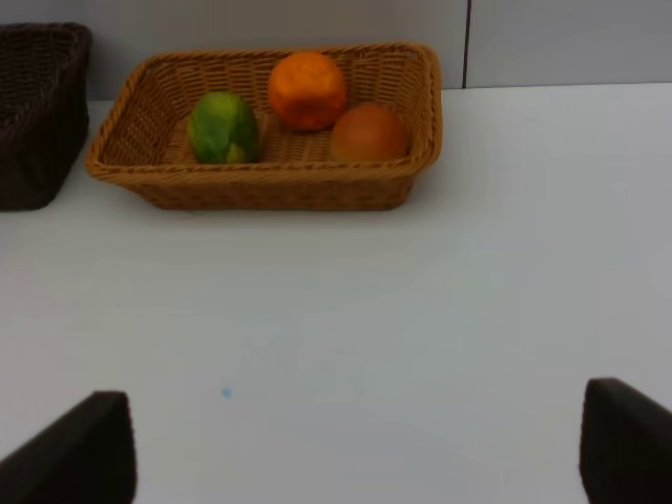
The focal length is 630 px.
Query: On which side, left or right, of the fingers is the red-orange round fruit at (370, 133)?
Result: right
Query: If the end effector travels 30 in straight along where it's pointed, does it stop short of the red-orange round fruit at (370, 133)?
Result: no
